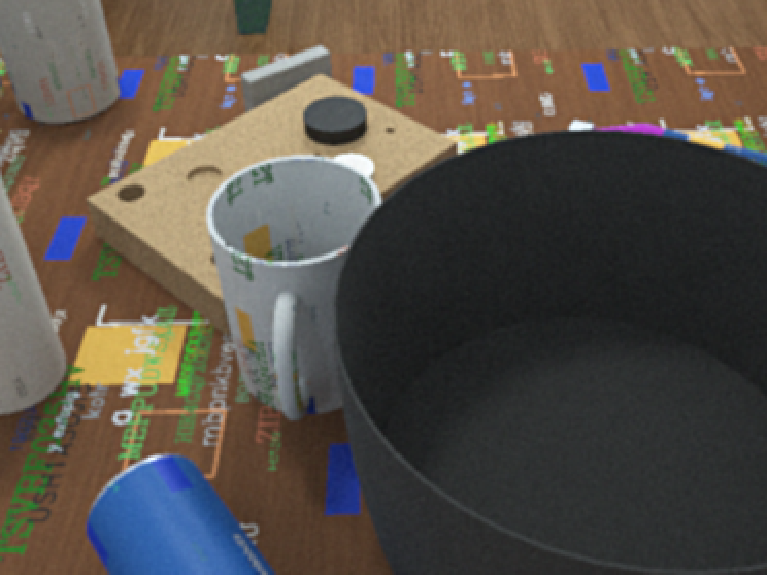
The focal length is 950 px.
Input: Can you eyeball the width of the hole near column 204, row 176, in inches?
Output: around 0.9 in
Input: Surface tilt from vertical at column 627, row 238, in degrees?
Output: around 5°
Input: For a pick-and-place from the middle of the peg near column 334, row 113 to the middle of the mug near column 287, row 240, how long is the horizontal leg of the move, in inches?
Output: around 7.0 in
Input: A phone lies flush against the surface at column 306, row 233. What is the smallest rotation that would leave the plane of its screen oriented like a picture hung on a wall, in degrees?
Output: around 1°
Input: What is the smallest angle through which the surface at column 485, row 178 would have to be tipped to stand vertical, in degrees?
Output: around 1°
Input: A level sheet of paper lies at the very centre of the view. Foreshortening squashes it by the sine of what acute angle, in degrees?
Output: around 44°
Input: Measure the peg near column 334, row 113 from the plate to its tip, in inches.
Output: around 0.5 in
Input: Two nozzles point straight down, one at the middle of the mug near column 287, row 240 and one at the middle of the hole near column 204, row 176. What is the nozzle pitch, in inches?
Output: around 5.8 in
